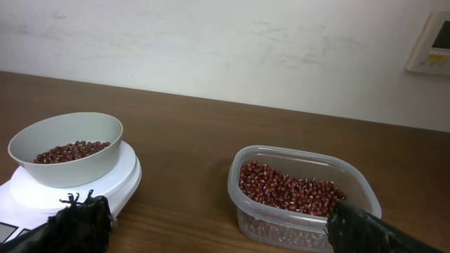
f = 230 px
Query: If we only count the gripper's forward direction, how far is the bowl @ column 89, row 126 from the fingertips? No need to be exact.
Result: 23 cm
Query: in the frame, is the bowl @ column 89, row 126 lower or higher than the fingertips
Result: higher
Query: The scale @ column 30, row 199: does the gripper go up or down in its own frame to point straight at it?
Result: down
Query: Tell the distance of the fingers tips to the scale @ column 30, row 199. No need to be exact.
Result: 27 cm
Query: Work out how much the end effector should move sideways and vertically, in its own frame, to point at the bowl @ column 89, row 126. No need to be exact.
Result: 20 cm left and 7 cm down
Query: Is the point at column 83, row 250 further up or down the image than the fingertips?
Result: down
